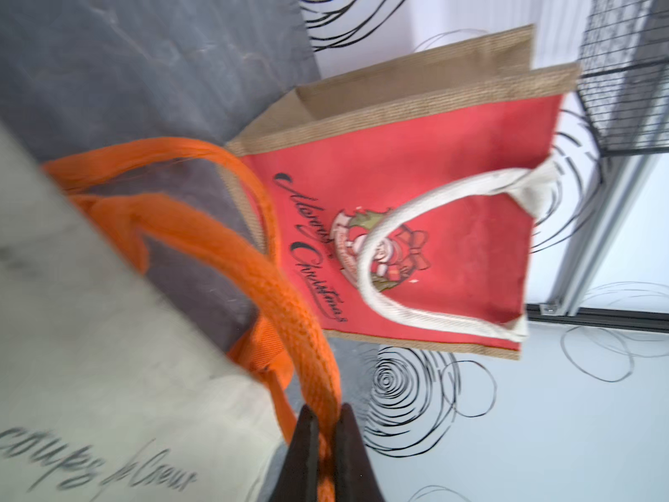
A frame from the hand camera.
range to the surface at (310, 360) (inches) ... 3
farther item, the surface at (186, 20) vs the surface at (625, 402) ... surface at (625, 402)
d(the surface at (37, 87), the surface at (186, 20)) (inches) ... 5
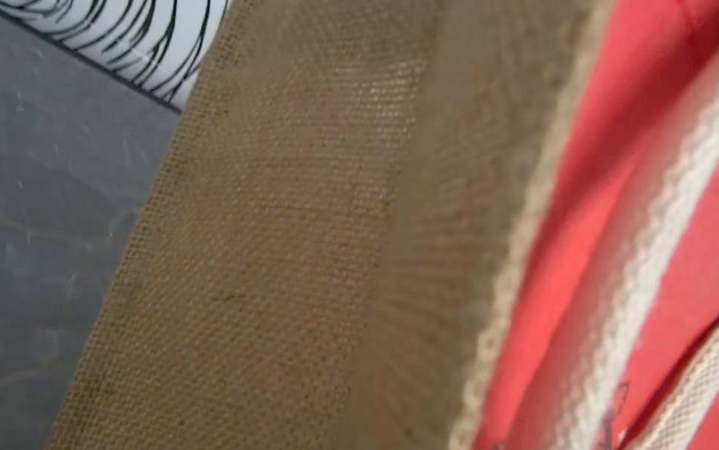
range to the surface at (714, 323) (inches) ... 6
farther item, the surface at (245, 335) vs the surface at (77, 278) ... surface at (77, 278)
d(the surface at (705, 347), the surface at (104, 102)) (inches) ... 17
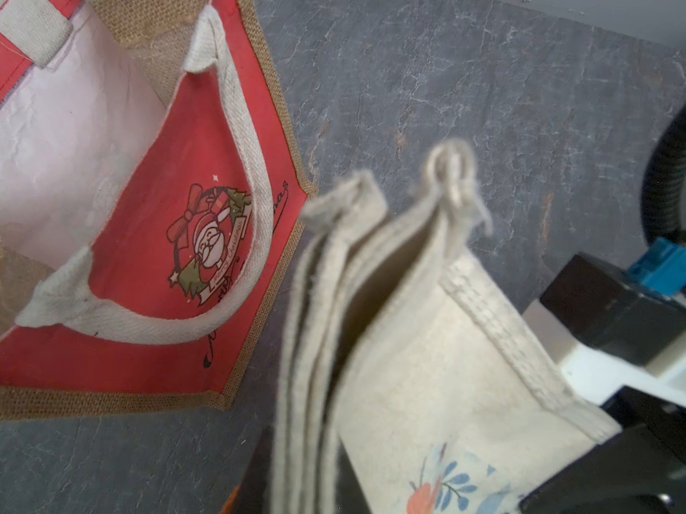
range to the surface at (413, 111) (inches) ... 17
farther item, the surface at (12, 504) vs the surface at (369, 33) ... surface at (369, 33)
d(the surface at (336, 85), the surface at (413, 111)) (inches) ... 4
